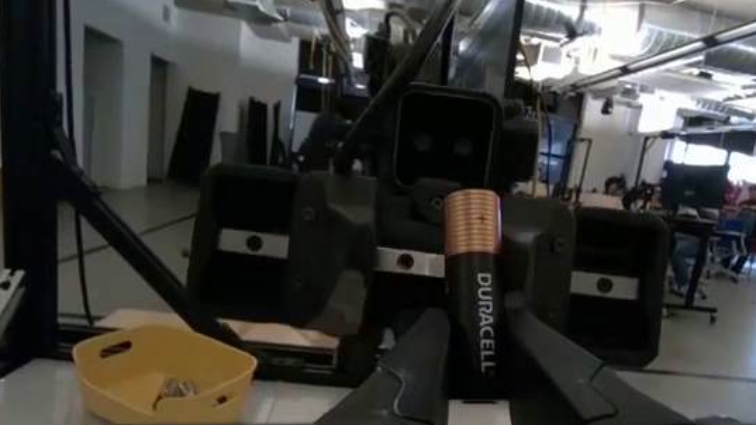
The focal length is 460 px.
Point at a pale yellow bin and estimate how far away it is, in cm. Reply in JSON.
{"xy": [130, 359], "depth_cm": 46.7}
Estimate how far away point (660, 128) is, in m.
5.331
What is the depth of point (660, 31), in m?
4.289
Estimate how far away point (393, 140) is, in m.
0.199
